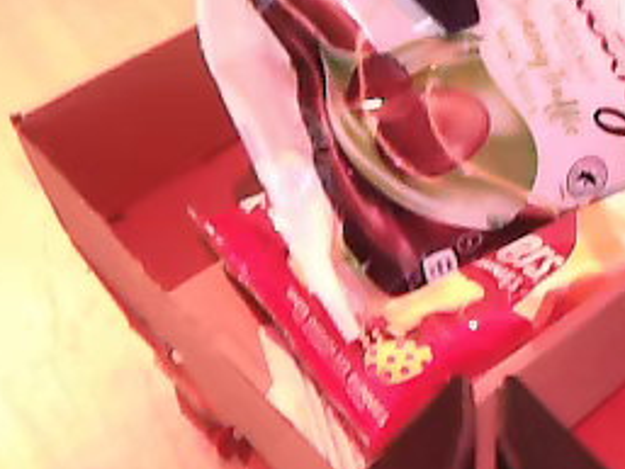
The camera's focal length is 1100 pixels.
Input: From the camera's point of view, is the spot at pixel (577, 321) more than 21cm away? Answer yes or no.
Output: yes
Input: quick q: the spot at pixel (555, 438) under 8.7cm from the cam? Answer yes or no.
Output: no
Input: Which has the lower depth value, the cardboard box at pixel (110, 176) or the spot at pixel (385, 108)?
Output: The spot at pixel (385, 108) is in front.
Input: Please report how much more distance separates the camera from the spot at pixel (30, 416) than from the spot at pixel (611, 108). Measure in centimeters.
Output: Close to 9.1cm.
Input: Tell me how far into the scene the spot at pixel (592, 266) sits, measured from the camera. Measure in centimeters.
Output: 38.7cm.
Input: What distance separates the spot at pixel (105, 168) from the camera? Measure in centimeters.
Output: Somewhere near 43.5cm.
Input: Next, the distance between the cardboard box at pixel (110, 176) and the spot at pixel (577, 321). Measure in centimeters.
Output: Approximately 20.4cm.
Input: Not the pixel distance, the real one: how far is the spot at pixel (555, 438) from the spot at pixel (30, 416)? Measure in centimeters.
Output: Just about 31.4cm.
